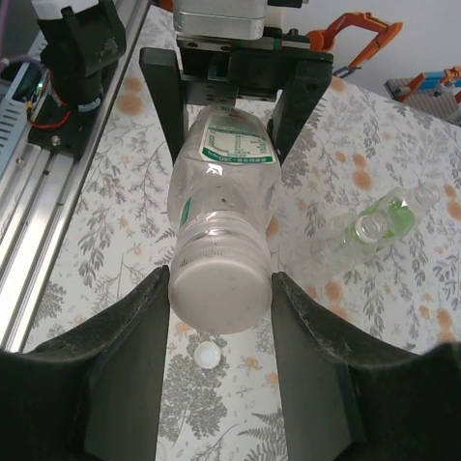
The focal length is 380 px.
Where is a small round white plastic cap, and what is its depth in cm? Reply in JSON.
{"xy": [208, 353], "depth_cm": 45.7}
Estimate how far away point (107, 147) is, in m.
0.529
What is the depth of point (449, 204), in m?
0.708
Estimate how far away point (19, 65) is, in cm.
53.7
